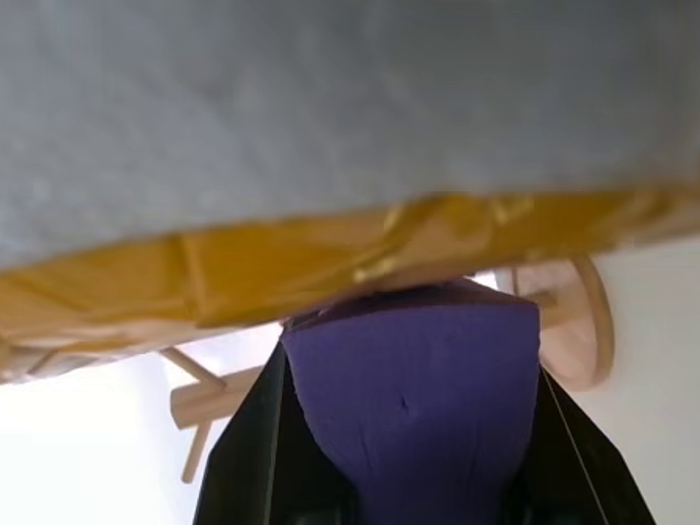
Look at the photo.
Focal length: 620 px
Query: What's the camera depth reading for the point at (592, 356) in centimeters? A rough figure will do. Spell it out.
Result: Forty-two centimetres
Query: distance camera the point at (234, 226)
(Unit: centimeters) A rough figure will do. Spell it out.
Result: Six centimetres
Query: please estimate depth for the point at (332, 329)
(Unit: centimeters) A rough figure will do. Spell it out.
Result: Six centimetres
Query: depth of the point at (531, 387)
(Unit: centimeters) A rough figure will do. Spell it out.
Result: Six centimetres
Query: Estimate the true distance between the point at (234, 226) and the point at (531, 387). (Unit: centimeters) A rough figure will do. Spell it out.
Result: Three centimetres
